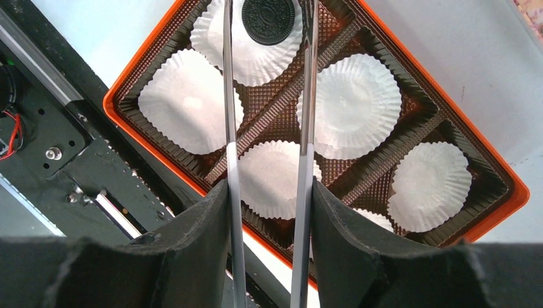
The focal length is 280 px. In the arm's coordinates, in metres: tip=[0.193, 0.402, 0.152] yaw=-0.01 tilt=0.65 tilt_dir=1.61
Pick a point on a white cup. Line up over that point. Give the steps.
White cup: at (253, 45)
Going straight down, the gripper lands at: (275, 143)
Gap right in the image: about -0.022 m
Gap up in the image: about 0.089 m
Image right, in the arm's axes = (cos(yaw), sin(yaw)) = (cos(-0.01), sin(-0.01)) = (1.000, -0.010)
Image up, in the arm's axes = (-sin(yaw), cos(yaw)) = (0.010, 1.000)
Move = gap right * image right + gap up * image up = -0.022 * (1.000, -0.010) + 0.089 * (0.010, 1.000) = (-0.021, 0.089) m
Goal = tip + move = (0.193, 0.402) + (-0.021, 0.089) = (0.172, 0.491) m
Distance to move = sqrt((-0.021)^2 + 0.089^2) = 0.091 m
Lined up before moving (within 0.02 m)? 0.091 >= 0.02, so no
